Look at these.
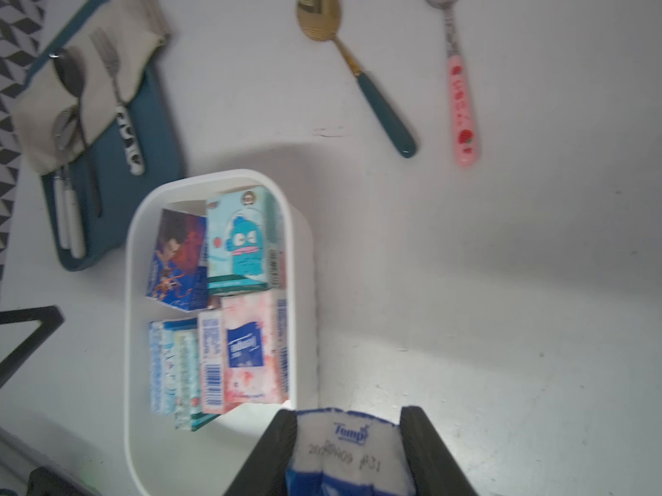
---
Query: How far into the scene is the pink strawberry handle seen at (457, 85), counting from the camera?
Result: I'd say 210 mm.
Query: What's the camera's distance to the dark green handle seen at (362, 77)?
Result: It's 235 mm away.
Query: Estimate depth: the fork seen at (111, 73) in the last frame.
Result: It's roughly 337 mm from the lens.
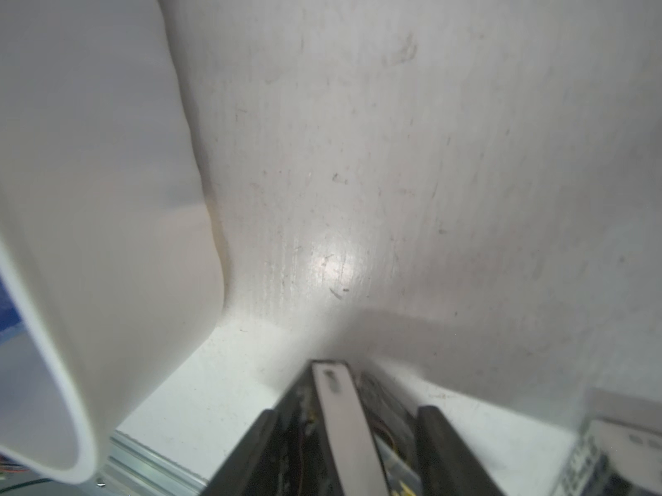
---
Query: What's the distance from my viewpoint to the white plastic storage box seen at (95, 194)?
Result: Close to 64 mm.
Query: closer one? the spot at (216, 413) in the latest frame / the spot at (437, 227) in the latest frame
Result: The spot at (437, 227) in the latest frame, it seems.
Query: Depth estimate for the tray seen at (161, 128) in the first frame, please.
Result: It's 310 mm away.
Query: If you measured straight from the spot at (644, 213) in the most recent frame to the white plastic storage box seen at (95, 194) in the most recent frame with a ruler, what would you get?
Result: ~130 mm
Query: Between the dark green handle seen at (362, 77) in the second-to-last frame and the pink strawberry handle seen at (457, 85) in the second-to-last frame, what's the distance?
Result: It's about 75 mm.
